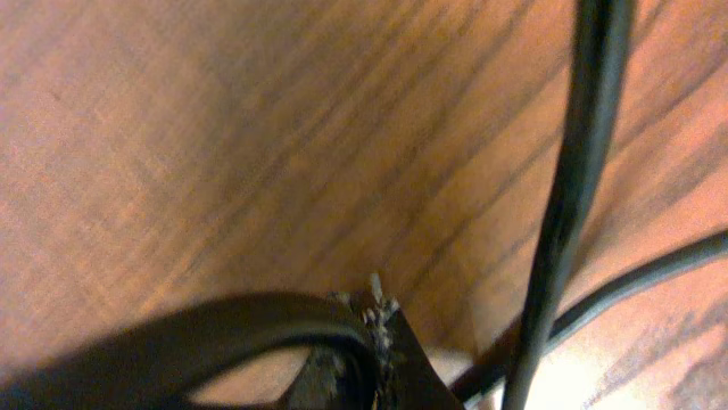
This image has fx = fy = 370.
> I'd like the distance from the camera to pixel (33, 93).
Close to 11 centimeters.
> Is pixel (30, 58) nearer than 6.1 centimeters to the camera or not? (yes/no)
no
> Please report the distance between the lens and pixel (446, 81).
The depth is 9 centimeters.
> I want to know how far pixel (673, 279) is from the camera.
About 9 centimeters from the camera.
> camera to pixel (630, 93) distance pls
8 centimeters, roughly.
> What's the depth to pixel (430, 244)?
Its depth is about 9 centimeters.
